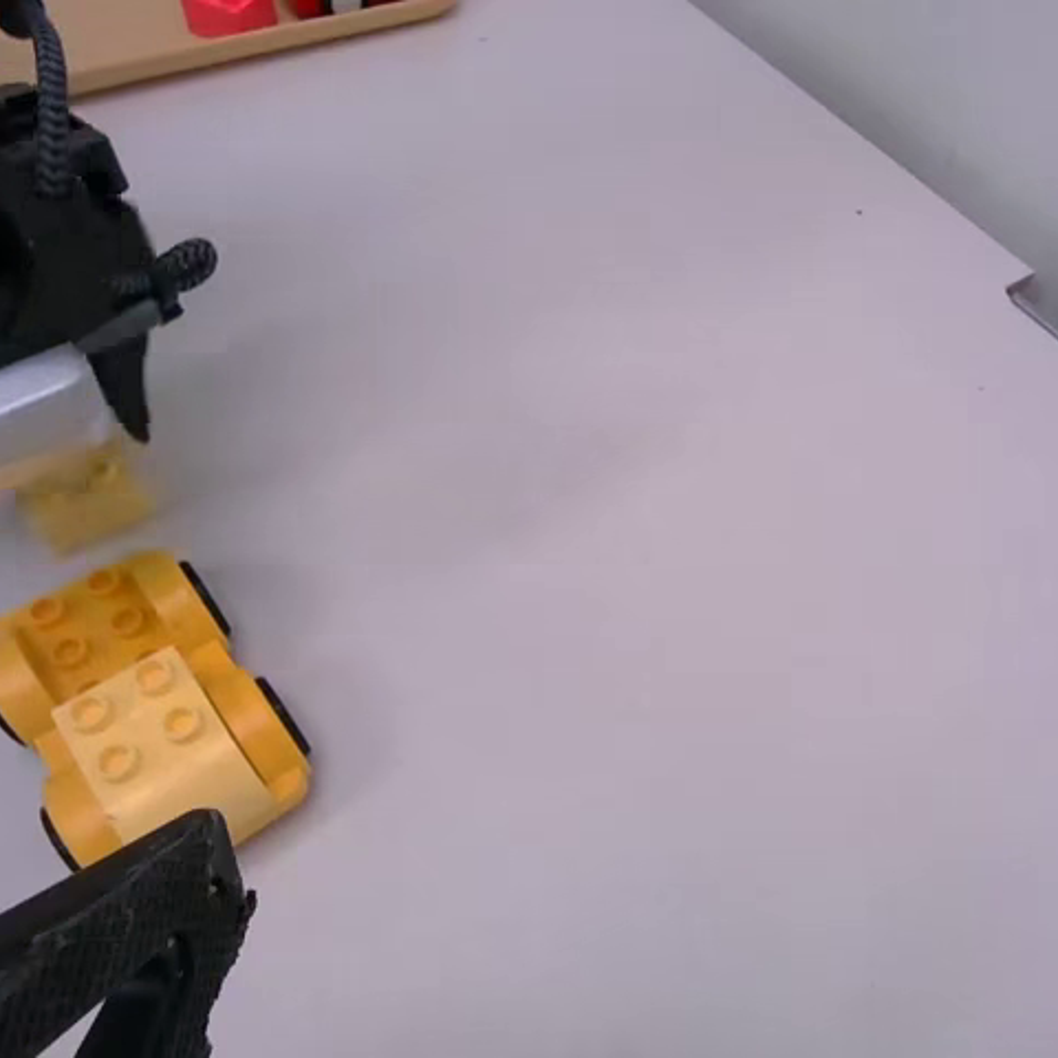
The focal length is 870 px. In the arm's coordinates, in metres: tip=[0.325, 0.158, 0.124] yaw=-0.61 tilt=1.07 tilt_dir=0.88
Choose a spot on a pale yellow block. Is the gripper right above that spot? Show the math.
Pale yellow block: pixel (148, 739)
Where the gripper would land: (573, 1019)
Gap right in the image ≈ -0.109 m
Gap up in the image ≈ 0.055 m
Image right, in the arm's axes = (cos(yaw), sin(yaw)) = (cos(-0.61), sin(-0.61)) = (0.820, -0.573)
Image up, in the arm's axes = (-sin(yaw), cos(yaw)) = (0.573, 0.820)
Move = gap right × image right + gap up × image up = -0.109 × (0.820, -0.573) + 0.055 × (0.573, 0.820) = (-0.058, 0.108) m
Goal = tip + move = (0.325, 0.158) + (-0.058, 0.108) = (0.267, 0.266) m
Length of the move = √((-0.058)² + 0.108²) = 0.123 m
Lined up (within 0.02 m)? 0.123 ≥ 0.02, so no
